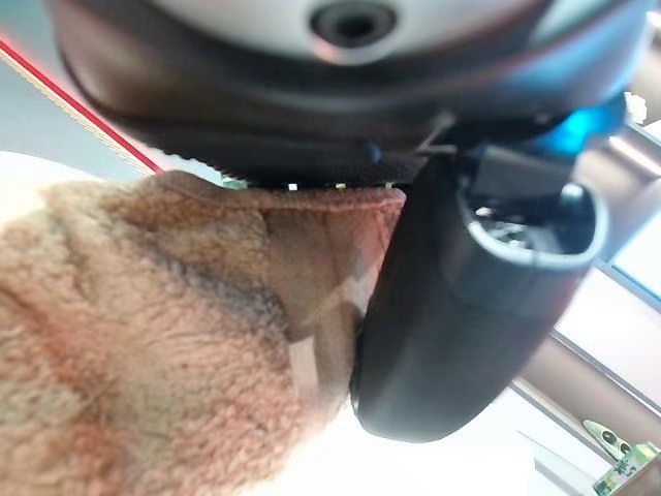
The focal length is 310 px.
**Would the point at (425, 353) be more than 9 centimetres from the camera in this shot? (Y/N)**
N.

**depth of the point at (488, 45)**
Roughly 4.6 centimetres.

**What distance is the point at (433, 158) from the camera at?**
The point at (433, 158) sits about 6.3 centimetres away.

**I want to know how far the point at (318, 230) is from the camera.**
The depth is 8.0 centimetres.

